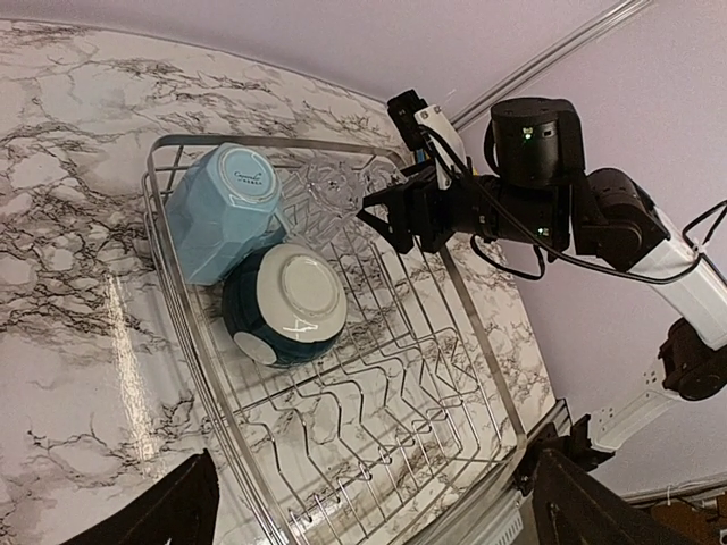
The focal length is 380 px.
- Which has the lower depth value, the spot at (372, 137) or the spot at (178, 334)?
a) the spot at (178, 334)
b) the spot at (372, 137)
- a) the spot at (178, 334)
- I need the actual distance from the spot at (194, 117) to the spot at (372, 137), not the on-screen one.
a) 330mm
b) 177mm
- a) 330mm
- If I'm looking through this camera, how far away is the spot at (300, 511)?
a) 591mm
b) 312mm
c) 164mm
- b) 312mm
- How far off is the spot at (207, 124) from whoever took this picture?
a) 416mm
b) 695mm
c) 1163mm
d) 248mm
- a) 416mm
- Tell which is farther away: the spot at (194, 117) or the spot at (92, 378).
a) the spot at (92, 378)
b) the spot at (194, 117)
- b) the spot at (194, 117)
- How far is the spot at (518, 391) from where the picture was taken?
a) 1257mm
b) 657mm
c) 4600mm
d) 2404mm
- b) 657mm
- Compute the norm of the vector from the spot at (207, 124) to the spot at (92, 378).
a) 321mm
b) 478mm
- a) 321mm
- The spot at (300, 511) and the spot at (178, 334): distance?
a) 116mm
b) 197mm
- b) 197mm
